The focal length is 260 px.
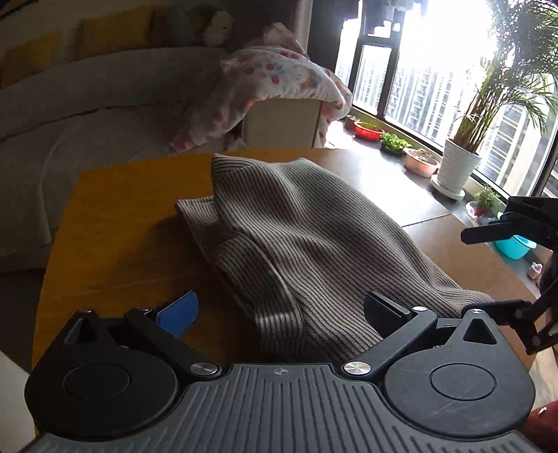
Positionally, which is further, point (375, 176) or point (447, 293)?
point (375, 176)

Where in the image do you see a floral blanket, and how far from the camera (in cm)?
(271, 86), 56.9 cm

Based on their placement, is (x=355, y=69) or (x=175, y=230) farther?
(x=355, y=69)

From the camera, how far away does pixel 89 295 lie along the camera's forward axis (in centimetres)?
17.5

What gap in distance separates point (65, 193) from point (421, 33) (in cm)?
305.7

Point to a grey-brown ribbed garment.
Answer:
(296, 237)

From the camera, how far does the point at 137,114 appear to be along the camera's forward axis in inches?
31.83

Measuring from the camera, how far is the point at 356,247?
206 mm

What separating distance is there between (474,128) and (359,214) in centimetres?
185.5

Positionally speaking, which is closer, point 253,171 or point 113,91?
point 253,171

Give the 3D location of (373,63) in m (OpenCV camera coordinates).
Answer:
(1.152, -2.070, 2.607)

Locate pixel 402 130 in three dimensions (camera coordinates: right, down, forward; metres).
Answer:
(1.309, -1.070, 2.444)

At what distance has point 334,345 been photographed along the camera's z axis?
0.144 meters

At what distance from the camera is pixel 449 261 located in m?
0.280

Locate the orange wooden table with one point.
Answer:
(114, 223)

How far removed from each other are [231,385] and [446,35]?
2.861 m

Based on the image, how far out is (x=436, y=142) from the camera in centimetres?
218.1

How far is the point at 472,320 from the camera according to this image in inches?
2.99

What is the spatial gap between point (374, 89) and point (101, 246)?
3.347m

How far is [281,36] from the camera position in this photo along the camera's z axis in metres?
0.673
